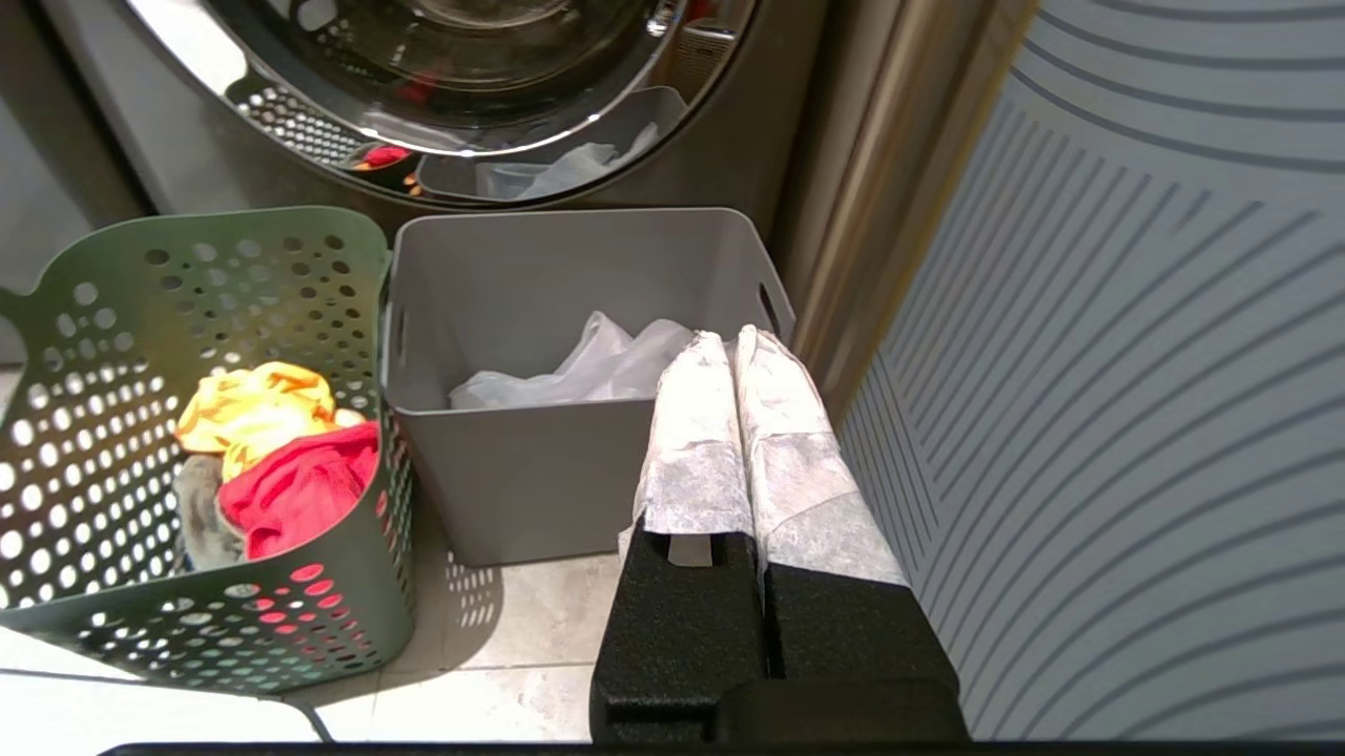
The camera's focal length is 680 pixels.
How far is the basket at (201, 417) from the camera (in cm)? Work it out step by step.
Real size ~ 41.5 cm
Opposite edges: (196, 216), (209, 688)
Size in pixels = sqrt((209 - 196)**2 + (688 - 216)**2) = 472 px
Depth = focal length * real size / size in pixels = 680 * 41.5 / 472 = 59.8 cm
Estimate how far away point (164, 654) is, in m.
0.487
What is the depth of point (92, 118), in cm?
66.3
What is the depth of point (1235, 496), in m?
0.191
